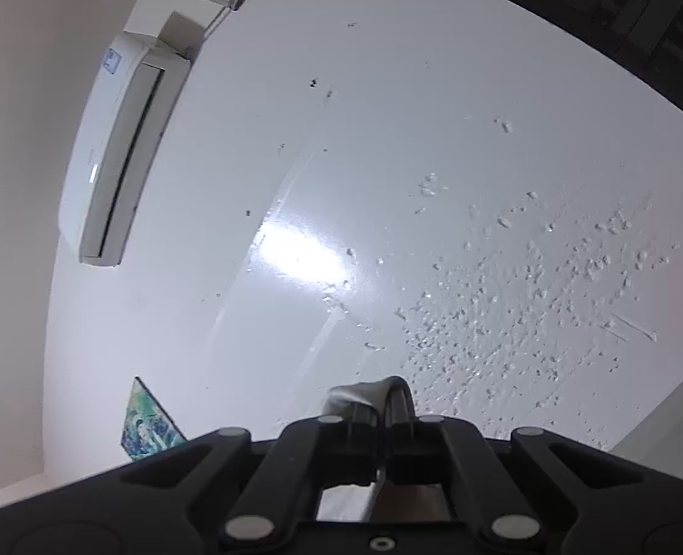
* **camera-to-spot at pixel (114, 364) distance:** 1.74 metres
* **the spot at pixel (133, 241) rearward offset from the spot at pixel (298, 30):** 0.48 metres
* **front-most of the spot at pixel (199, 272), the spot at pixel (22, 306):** The spot at pixel (199, 272)
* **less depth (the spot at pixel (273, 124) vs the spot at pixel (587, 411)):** The spot at pixel (587, 411)
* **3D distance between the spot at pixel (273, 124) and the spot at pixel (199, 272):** 0.51 metres
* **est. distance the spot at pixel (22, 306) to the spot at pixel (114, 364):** 0.71 metres
